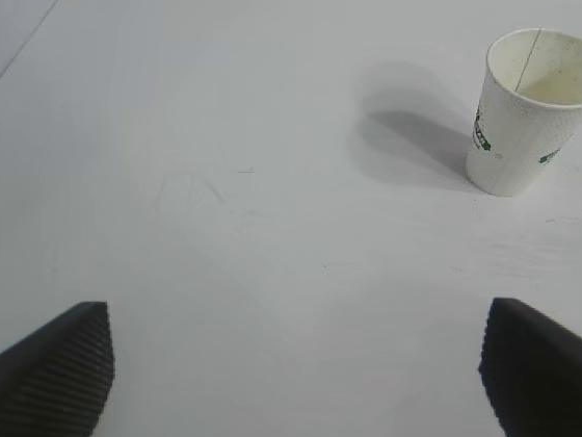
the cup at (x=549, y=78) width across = 7.6 centimeters
